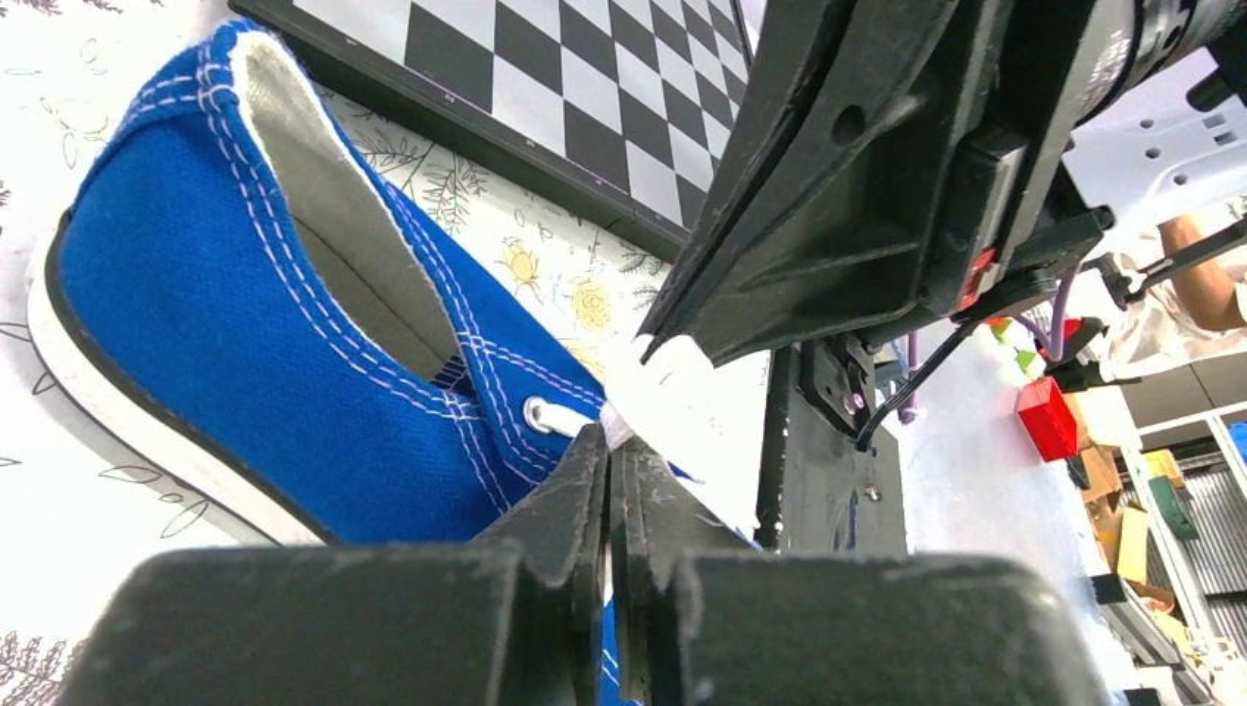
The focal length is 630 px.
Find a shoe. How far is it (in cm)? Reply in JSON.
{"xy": [278, 334], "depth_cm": 11.7}
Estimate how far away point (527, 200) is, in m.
0.265
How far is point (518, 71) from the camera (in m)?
0.261
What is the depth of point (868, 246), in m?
0.163
